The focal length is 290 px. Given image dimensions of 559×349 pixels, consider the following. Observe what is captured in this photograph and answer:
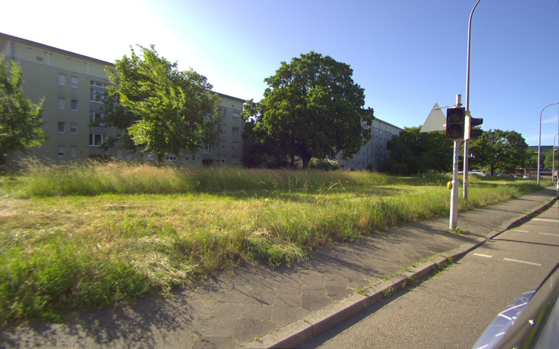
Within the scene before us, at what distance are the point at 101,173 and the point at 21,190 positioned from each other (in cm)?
216

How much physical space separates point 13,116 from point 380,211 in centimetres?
2152

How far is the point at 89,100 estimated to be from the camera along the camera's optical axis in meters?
35.5

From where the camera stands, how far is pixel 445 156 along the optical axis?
3124 inches

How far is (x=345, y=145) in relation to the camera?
116ft

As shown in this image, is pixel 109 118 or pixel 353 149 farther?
pixel 353 149

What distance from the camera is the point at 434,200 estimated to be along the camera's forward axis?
8864 millimetres

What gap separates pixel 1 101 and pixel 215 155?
112 feet

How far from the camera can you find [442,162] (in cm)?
7609

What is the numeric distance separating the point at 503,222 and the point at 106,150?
108ft

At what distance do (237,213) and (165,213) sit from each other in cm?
164

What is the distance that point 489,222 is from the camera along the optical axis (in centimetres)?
846

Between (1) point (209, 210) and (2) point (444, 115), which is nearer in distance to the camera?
(1) point (209, 210)

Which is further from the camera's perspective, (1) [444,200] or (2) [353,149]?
(2) [353,149]

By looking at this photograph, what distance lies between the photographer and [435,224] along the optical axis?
7696 millimetres

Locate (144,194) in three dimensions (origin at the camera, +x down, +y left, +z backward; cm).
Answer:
(75, 446, -985)

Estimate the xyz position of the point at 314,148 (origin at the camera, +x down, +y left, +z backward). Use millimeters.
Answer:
(-2428, -4216, -31620)

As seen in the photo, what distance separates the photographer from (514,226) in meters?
8.36

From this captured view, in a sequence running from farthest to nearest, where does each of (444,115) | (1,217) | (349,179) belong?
(349,179) > (444,115) > (1,217)

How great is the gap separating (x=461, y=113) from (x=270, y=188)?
9.47 m

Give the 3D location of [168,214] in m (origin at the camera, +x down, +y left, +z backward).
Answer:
(0.93, 2.38, -6.42)

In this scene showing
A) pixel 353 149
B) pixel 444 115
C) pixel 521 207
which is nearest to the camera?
pixel 444 115

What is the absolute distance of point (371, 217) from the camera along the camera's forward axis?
698 centimetres
